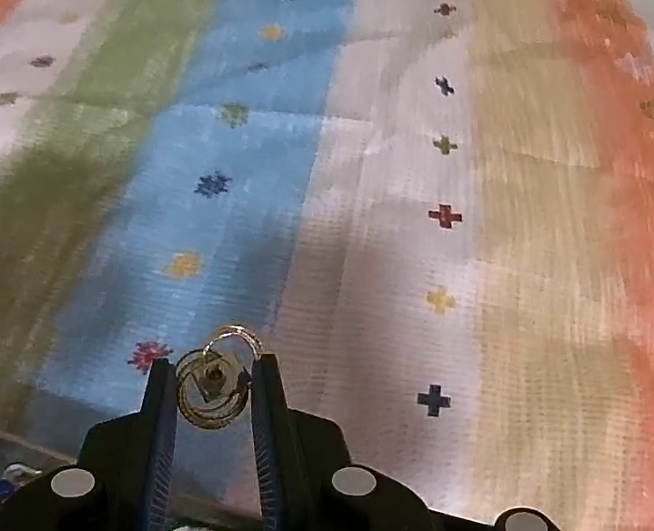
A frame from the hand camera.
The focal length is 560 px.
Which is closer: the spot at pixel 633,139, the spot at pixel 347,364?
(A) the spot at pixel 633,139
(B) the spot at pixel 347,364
B
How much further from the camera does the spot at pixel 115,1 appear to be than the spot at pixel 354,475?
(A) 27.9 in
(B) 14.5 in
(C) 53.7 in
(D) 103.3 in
B
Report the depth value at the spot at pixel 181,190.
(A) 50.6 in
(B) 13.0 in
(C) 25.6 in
B
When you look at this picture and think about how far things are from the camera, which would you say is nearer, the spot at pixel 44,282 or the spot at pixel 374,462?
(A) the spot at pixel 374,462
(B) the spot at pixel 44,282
A
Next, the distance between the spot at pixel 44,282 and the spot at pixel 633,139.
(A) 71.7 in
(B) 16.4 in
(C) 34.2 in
B
